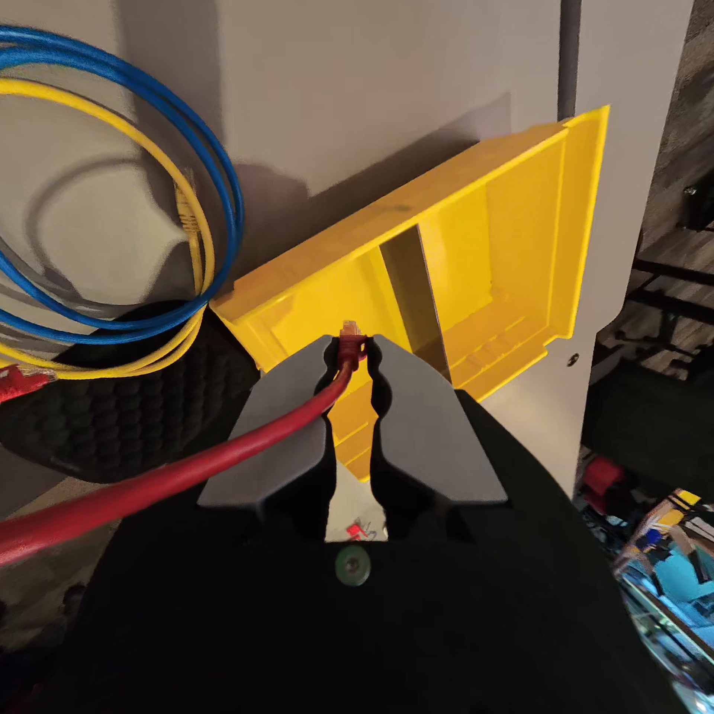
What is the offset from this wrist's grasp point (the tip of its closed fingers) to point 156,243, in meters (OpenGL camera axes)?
(-0.143, 0.074, -0.070)

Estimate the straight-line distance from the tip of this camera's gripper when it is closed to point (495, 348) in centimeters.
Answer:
25.9

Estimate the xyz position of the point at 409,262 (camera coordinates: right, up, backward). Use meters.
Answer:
(0.044, 0.078, -0.249)

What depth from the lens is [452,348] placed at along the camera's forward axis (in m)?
0.366

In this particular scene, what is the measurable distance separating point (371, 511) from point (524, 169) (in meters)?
0.614

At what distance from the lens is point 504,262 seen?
1.127ft

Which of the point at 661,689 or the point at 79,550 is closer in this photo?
the point at 661,689

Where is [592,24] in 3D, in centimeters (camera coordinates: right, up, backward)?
(21.4, 30.1, -27.1)

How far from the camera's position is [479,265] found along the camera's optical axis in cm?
35.6

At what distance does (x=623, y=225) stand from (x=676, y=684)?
6.626 meters

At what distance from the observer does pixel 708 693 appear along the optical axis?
3613 millimetres

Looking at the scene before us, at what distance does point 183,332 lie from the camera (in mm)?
218

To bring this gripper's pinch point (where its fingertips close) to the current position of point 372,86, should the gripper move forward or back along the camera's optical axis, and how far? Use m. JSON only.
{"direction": "forward", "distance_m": 0.077}

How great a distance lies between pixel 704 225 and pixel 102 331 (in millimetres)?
2821

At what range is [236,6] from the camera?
174mm

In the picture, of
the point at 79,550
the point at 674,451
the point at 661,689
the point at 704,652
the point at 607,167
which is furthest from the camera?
the point at 704,652

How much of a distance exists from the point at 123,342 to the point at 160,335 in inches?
1.02

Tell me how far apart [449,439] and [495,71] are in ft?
1.088

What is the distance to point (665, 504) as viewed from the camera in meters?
2.908

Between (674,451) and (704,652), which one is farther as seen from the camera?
(704,652)

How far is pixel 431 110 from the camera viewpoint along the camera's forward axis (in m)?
0.249

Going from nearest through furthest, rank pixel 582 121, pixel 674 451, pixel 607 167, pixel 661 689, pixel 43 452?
1. pixel 661 689
2. pixel 582 121
3. pixel 43 452
4. pixel 607 167
5. pixel 674 451

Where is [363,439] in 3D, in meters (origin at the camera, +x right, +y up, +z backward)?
(0.007, -0.090, -0.327)

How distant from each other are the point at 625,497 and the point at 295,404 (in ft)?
16.910

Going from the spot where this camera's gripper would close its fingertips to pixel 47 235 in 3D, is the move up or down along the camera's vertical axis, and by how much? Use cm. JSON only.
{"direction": "up", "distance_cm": 6.9}

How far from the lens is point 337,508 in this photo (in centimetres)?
49.9

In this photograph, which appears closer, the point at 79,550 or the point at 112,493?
the point at 112,493
